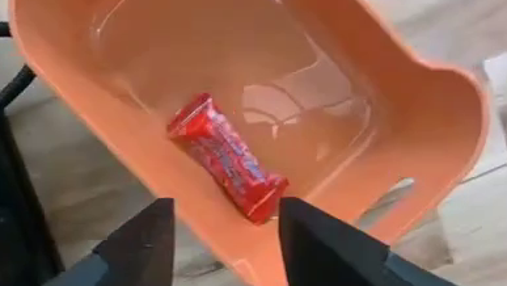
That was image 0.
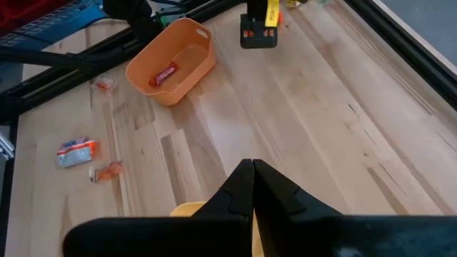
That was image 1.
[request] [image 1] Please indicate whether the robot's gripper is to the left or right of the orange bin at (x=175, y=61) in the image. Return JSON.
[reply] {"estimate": "right"}
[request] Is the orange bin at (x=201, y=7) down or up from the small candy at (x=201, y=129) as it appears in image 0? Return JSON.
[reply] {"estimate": "up"}
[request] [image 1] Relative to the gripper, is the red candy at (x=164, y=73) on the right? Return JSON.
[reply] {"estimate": false}
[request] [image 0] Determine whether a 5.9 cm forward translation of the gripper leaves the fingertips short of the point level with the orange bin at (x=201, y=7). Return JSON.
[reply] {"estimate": true}
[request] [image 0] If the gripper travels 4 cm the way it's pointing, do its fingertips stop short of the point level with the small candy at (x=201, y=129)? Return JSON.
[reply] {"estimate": true}
